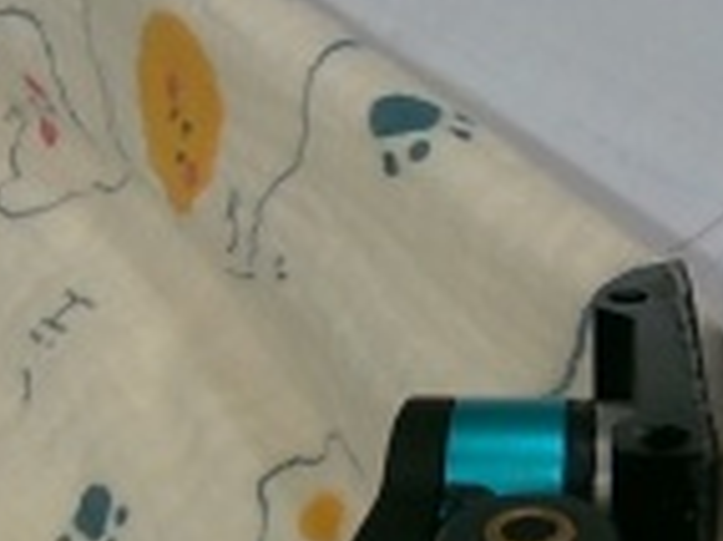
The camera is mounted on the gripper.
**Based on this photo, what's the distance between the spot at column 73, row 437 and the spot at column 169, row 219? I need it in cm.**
Around 4.7 centimeters, point to point.

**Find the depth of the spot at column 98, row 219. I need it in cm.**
The depth is 25.7 centimeters.

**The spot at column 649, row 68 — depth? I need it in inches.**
Depth: 7.8 inches.

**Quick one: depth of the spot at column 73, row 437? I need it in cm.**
Roughly 22.8 centimeters from the viewpoint.

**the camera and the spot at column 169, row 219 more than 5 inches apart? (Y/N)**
Y

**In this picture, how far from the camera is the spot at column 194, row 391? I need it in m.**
Around 0.217 meters.

